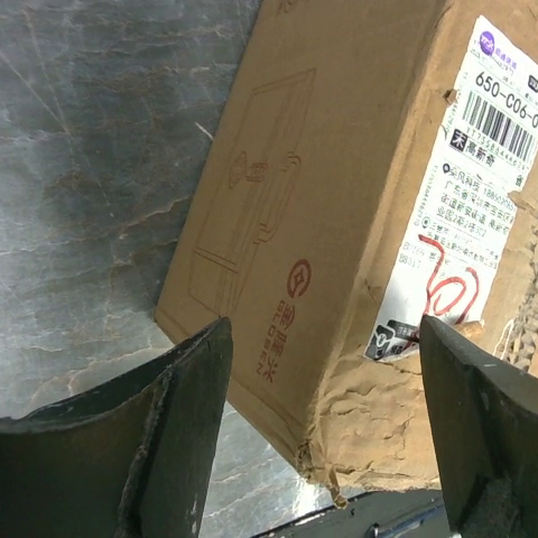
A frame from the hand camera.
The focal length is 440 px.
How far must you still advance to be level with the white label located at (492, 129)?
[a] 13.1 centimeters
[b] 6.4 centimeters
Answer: [b] 6.4 centimeters
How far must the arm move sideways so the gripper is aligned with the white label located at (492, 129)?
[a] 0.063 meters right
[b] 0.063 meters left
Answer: [a] 0.063 meters right
